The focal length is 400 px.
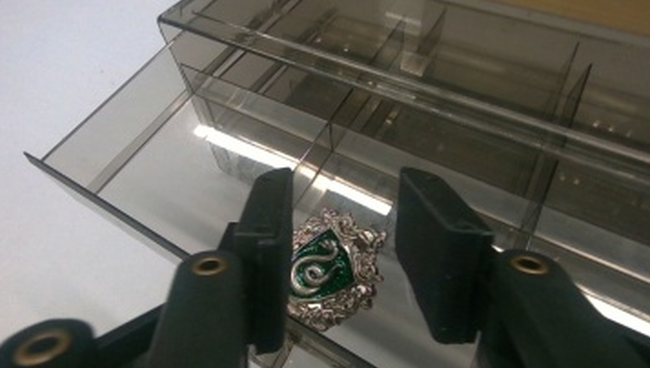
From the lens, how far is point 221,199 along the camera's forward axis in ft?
0.749

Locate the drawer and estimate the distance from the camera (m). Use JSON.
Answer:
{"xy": [126, 150], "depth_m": 0.151}

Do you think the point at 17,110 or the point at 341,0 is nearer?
the point at 341,0

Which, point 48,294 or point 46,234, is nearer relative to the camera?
point 48,294

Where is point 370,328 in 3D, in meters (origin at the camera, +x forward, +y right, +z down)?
(0.186, 0.021, 0.067)

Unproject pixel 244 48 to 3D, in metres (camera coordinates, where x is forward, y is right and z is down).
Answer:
(0.142, -0.029, -0.050)

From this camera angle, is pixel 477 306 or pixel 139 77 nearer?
pixel 477 306

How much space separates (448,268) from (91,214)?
0.720 feet

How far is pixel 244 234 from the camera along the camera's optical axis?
69mm

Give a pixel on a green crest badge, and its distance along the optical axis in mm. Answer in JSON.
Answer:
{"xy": [328, 272], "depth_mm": 114}

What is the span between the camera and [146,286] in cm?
19.9

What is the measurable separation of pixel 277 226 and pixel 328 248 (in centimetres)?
5.9

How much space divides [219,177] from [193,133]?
0.142 feet

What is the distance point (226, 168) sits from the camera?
0.236 m

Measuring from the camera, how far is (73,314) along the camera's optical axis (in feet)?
0.630

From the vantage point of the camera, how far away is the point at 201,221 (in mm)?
220

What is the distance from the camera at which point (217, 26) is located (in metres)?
0.151

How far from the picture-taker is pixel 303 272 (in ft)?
0.378

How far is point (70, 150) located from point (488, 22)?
204 millimetres
